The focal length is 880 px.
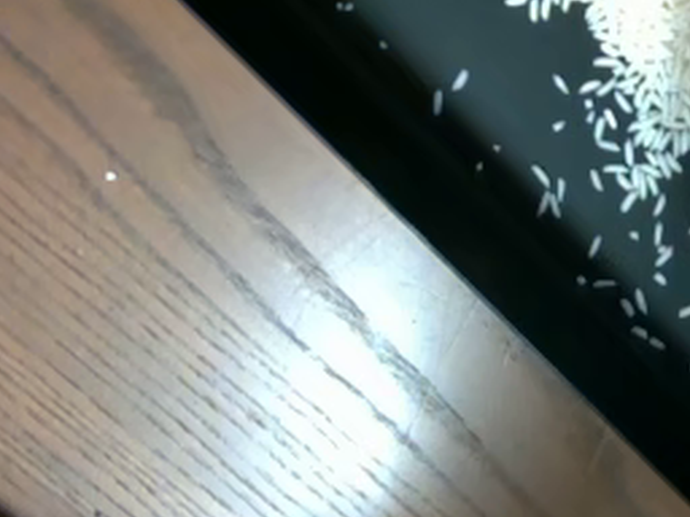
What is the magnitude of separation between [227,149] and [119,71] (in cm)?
3.5

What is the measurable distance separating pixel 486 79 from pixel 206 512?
16.2cm

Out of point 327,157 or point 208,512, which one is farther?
point 208,512

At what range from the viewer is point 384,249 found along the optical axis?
24.9 cm

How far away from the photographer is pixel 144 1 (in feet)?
0.82

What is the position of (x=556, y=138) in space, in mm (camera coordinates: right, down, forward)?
(55, -31, 226)

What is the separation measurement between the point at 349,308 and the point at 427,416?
0.129 ft

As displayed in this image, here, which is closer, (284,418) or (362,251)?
(362,251)

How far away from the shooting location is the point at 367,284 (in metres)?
0.25

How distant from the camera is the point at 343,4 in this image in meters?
0.23

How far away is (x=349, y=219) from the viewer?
0.819 ft

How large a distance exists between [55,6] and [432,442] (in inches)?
6.20

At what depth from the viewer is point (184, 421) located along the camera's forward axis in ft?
0.92

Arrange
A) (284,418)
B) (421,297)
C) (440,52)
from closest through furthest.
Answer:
(440,52)
(421,297)
(284,418)

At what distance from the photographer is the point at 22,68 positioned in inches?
10.44

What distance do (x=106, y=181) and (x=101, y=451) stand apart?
0.282 feet

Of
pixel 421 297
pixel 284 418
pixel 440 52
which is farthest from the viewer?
pixel 284 418

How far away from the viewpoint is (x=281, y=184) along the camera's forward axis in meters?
0.25

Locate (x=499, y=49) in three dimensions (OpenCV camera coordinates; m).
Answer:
(0.040, -0.053, 0.224)

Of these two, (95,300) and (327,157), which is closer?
(327,157)

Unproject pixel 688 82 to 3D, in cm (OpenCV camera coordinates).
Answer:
(8.6, -4.5, 21.1)

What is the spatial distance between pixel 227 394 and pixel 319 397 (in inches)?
1.11

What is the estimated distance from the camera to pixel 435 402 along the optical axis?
257mm
